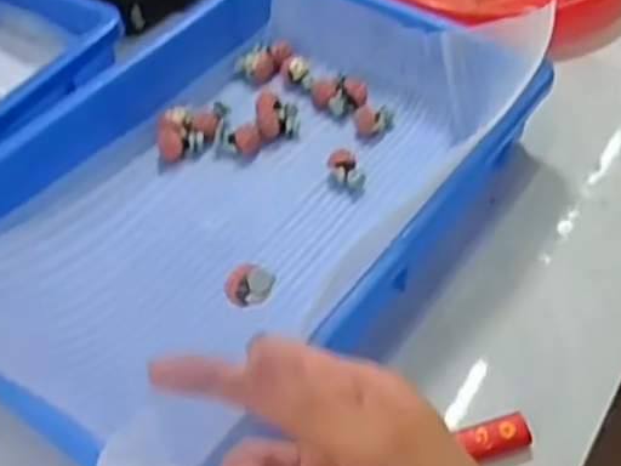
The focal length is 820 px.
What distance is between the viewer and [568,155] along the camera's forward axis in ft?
1.85

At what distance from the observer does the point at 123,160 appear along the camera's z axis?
0.57 m

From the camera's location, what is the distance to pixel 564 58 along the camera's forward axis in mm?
640

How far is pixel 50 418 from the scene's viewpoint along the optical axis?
0.38 meters

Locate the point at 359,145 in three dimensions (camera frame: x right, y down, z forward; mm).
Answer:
(36, -61, 566)

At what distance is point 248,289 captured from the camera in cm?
37.9

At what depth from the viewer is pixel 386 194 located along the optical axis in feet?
1.74

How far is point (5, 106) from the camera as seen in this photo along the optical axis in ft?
1.75

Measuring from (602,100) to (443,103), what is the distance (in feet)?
0.44

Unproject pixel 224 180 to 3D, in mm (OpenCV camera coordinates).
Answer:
(-55, -35, 551)

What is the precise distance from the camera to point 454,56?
0.55m

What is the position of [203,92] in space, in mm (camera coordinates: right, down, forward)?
(-77, -104, 613)

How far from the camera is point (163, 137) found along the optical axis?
0.56 metres
